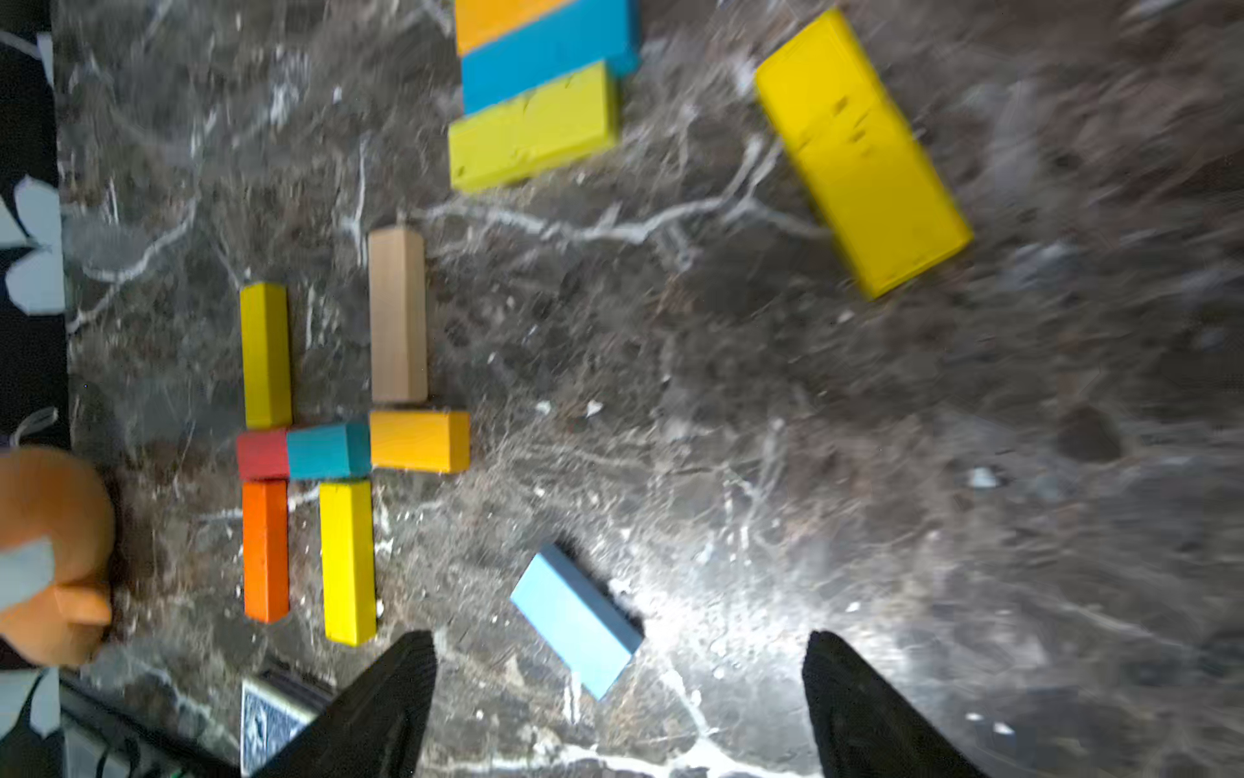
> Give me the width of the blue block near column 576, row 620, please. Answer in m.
0.033m
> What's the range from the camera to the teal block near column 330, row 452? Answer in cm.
26.5cm
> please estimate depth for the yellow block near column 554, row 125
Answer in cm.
20.0cm
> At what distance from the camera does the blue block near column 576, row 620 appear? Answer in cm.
19.8cm
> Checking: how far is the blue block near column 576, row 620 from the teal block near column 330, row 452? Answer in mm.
181mm
